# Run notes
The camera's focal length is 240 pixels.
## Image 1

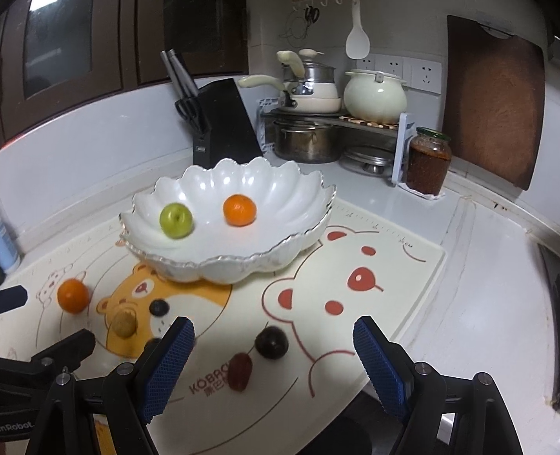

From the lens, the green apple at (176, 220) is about 29.4 cm away.
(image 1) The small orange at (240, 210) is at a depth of 33.0 cm.
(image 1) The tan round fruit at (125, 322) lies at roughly 18.9 cm from the camera.
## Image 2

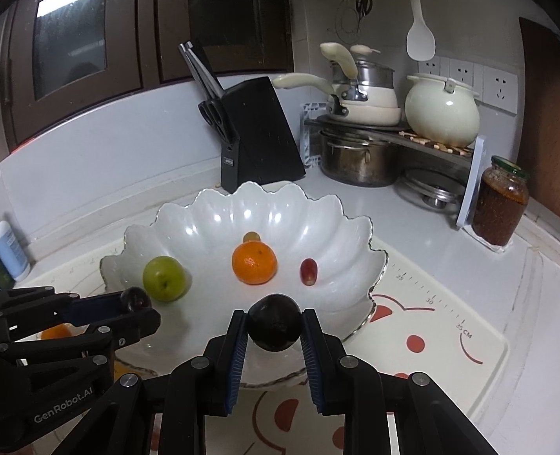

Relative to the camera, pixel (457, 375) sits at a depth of 14.7 cm.
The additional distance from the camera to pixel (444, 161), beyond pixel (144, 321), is 34.9 cm.
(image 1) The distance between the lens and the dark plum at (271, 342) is 17.8 cm.
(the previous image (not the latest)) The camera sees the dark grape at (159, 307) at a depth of 21.7 cm.
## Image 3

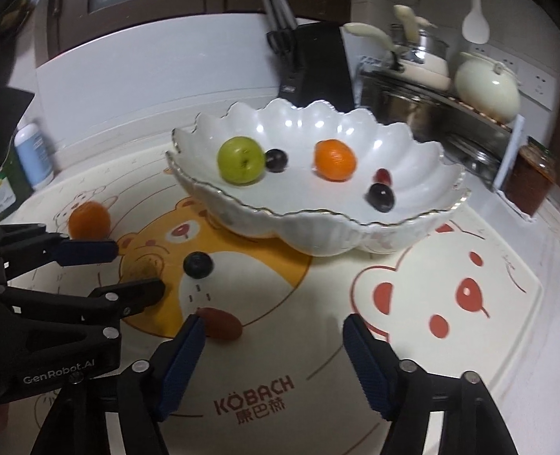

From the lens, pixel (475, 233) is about 22.4 cm away.
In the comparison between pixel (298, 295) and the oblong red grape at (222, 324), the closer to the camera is the oblong red grape at (222, 324).
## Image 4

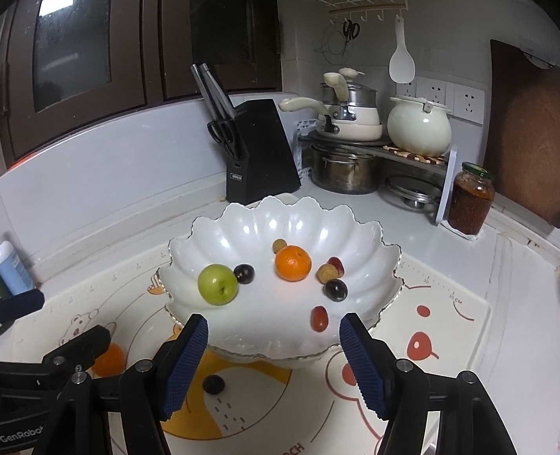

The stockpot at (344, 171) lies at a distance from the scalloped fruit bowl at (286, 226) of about 26.5 cm.
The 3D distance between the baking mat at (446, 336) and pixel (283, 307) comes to 21.4 cm.
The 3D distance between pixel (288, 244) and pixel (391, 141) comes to 39.8 cm.
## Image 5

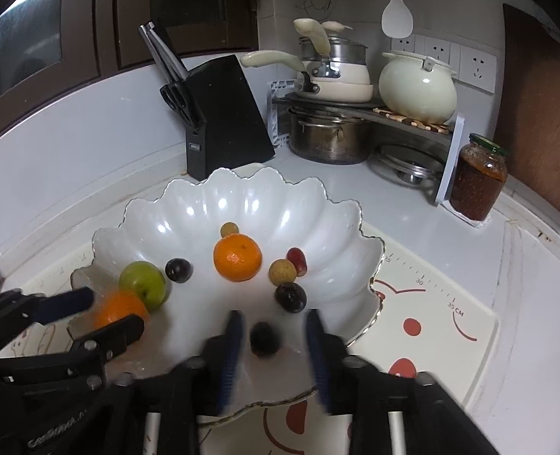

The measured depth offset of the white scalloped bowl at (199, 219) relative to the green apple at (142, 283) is 10.7 cm.
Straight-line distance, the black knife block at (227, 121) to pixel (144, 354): 37.4 cm.
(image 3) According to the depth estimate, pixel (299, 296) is 15.8 cm from the camera.
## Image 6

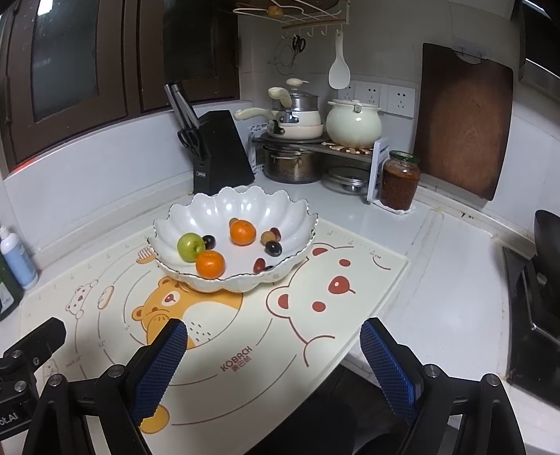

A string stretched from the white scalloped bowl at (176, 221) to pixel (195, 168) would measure 24.2 cm.
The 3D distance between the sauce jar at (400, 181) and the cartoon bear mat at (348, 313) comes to 38.7 cm.
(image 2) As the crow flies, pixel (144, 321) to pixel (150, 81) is 52.9 cm.
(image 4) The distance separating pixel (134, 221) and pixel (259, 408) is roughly 44.0 cm.
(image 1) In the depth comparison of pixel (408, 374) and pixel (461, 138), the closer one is pixel (408, 374).
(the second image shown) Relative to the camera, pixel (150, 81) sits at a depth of 41.6 cm.
